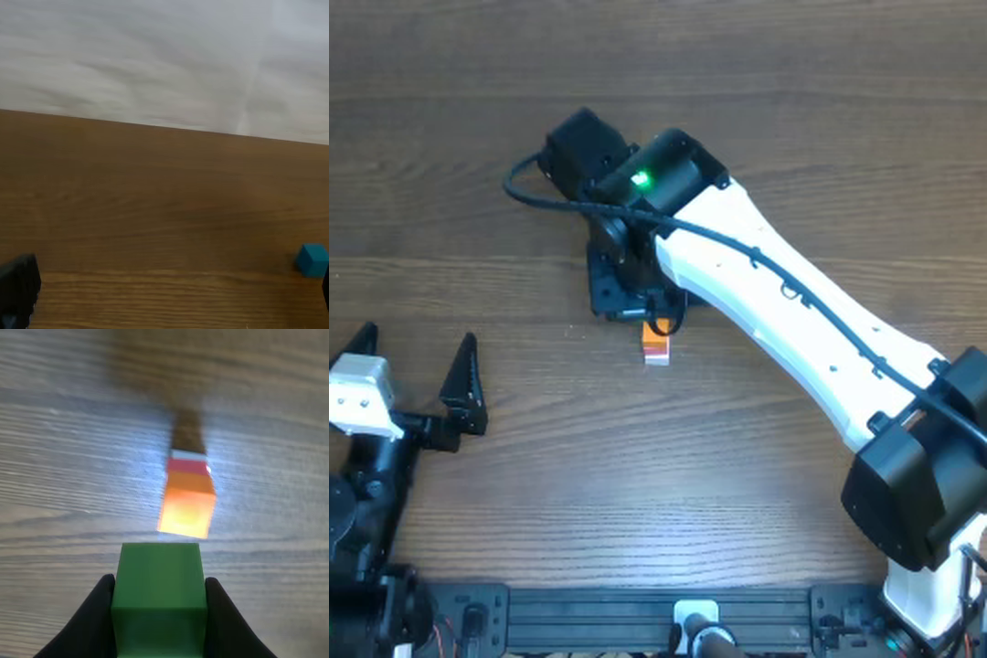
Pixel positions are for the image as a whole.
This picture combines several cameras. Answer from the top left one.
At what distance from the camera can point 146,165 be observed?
1.616 ft

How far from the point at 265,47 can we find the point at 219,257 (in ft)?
1.415

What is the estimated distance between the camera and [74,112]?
611 mm

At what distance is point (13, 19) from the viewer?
20.38 inches

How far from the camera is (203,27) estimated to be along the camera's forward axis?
547 mm

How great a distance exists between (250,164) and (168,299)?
0.340 m

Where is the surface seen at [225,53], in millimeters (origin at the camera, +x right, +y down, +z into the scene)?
(119, -217, 573)

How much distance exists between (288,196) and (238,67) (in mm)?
277

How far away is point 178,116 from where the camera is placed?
63.3 cm

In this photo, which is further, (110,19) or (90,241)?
(110,19)

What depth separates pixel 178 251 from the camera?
0.341 meters

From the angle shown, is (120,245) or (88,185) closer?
(120,245)

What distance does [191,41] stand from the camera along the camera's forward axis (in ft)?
1.829

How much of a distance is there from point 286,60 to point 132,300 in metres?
0.537

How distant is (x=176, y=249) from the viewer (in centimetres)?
34.3

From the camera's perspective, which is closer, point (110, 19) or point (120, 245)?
point (120, 245)

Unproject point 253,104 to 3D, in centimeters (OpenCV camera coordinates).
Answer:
(19.4, -13.0, 63.3)

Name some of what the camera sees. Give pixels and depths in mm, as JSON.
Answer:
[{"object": "small blue cube", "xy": [312, 260], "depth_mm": 323}]
